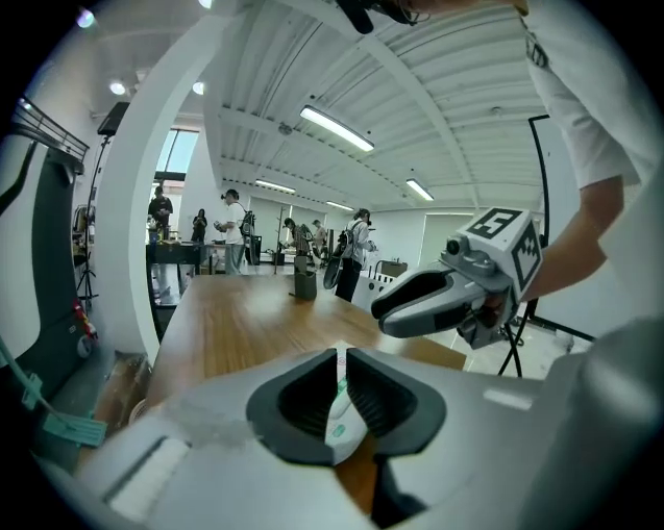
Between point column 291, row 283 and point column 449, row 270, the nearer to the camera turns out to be point column 449, row 270.
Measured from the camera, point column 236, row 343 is 28.1 centimeters away.
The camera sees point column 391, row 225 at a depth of 485.7 centimeters.
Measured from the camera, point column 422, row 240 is 427.9 centimeters away.
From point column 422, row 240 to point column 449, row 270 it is 491.0 centimeters.
